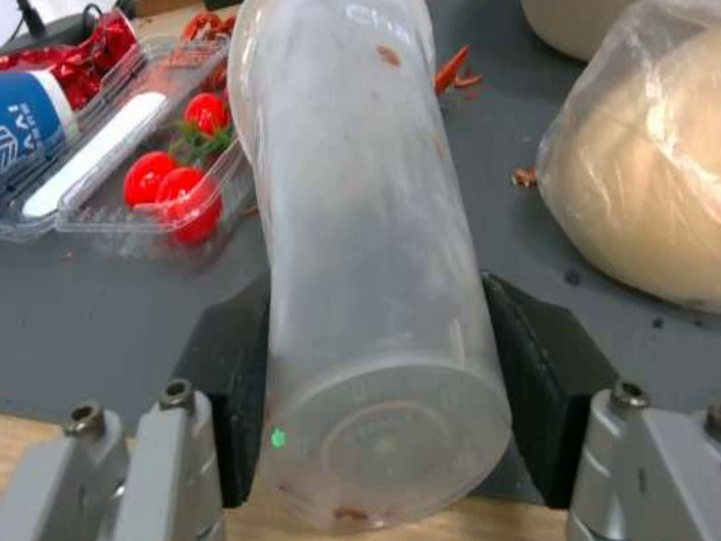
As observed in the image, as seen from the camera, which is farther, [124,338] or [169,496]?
[124,338]

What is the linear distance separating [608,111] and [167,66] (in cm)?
36.3

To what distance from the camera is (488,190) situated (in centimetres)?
21.3

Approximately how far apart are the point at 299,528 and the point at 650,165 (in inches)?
5.12

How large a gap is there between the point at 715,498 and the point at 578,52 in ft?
0.820

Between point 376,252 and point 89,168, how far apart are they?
0.292 m

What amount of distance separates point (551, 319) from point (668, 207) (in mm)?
59

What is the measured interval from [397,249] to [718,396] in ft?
0.319

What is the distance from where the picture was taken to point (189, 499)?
0.072 metres

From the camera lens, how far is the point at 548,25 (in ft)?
0.913

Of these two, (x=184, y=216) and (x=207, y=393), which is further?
(x=184, y=216)

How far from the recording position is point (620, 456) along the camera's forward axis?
0.078 metres

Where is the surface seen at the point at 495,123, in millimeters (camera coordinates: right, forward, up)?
(76, 253, 62)

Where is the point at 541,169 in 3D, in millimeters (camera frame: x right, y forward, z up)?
(70, 173, 29)

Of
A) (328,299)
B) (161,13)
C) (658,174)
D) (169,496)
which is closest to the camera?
(169,496)

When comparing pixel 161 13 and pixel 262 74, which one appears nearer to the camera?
pixel 262 74

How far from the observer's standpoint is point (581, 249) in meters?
0.163

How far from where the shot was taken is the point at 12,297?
24.4 centimetres

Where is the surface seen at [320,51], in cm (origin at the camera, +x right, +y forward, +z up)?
(-1.3, 13.9, 5.2)

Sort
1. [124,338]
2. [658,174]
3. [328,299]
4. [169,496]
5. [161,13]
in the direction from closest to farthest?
[169,496] → [328,299] → [658,174] → [124,338] → [161,13]

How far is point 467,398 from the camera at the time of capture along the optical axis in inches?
3.86

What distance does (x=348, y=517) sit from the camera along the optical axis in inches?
4.50

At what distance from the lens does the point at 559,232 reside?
18.4 centimetres
